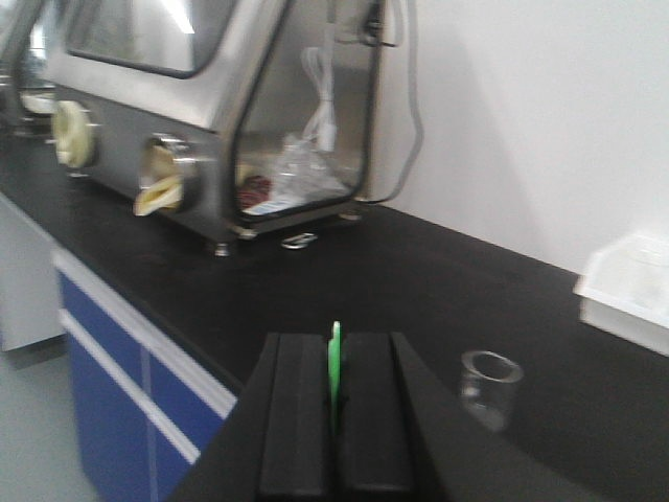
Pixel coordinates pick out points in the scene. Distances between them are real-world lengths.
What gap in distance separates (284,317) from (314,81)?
0.505 meters

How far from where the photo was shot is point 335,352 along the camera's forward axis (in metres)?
0.110

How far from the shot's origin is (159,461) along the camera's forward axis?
2.985ft

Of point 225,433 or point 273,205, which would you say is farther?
point 273,205

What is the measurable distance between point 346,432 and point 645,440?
648 millimetres

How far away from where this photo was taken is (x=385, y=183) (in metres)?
1.352

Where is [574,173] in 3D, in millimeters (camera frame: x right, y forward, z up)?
(472, 1015, 122)

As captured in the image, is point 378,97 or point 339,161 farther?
point 378,97

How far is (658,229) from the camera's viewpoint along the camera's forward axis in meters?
0.933

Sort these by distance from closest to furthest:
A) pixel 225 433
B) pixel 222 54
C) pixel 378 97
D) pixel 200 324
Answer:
pixel 225 433 < pixel 200 324 < pixel 222 54 < pixel 378 97

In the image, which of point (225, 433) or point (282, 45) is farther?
point (282, 45)

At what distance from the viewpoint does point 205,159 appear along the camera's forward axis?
0.906 meters

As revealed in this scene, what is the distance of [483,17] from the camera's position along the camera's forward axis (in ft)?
3.545

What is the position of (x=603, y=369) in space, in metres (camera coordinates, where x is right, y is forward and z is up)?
(0.375, 0.721, -0.186)

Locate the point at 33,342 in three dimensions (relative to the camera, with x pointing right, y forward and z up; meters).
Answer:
(-0.997, 1.746, -0.358)

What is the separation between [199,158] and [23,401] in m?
1.163

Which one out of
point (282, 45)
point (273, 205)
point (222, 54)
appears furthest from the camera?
point (273, 205)

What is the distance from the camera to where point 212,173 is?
900 mm

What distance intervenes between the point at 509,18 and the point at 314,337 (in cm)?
109.5

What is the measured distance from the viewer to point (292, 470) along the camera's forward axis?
0.075m

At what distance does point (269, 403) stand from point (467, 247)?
3.504 ft

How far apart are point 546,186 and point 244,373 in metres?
0.737

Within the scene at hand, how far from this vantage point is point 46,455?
1400 mm
